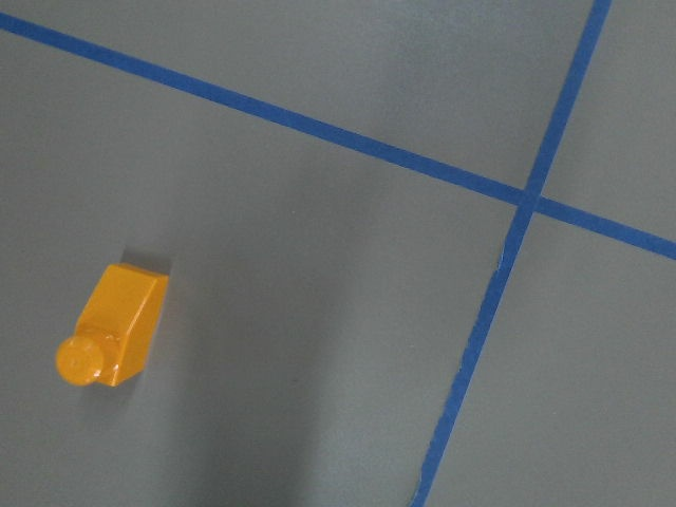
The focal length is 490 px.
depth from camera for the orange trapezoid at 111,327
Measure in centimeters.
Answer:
27.5
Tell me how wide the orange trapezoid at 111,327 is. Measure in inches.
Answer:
1.7
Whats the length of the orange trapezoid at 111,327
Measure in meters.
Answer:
0.068
